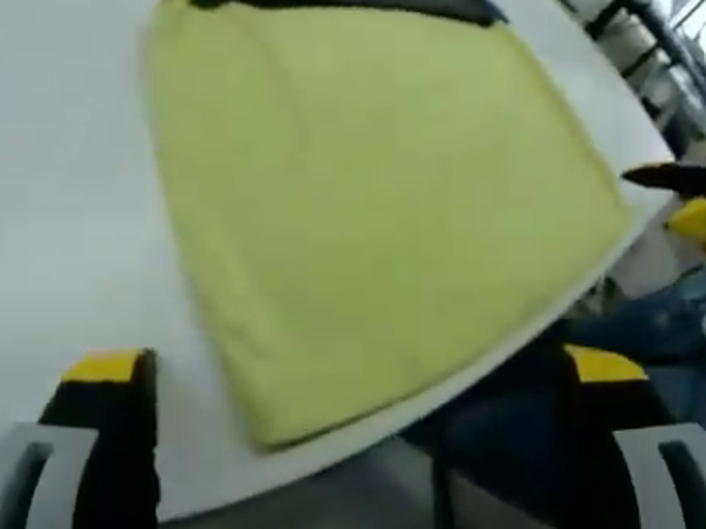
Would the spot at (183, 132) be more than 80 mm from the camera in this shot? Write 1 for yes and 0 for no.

1

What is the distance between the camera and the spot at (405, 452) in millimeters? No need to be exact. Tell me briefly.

About 145 mm from the camera.

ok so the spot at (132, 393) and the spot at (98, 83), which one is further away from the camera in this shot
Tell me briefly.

The spot at (98, 83) lies farther out.

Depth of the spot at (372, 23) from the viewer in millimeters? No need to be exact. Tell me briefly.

The depth is 236 mm.

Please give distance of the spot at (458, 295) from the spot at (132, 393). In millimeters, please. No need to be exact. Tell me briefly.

Somewhere around 147 mm.

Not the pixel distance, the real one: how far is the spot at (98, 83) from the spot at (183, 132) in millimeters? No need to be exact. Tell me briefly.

approx 60 mm

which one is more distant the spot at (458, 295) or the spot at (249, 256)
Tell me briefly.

I think the spot at (458, 295).

